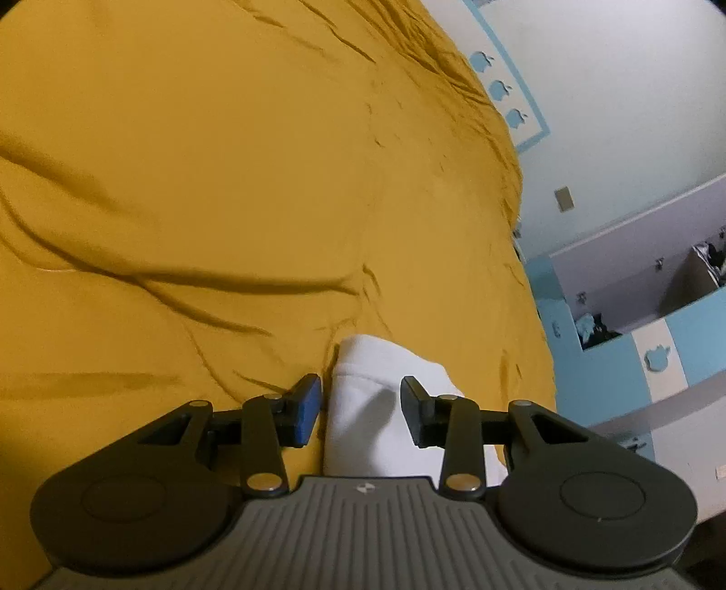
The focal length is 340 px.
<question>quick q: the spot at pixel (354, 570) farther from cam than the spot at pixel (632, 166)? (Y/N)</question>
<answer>N.</answer>
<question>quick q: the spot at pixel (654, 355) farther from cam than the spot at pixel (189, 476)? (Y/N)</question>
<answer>Y.</answer>
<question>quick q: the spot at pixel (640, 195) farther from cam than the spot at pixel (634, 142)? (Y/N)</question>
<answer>Y.</answer>
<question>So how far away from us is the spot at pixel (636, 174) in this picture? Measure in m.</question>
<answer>About 1.5 m.</answer>
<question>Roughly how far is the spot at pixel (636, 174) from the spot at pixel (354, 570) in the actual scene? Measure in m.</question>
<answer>About 2.4 m.</answer>
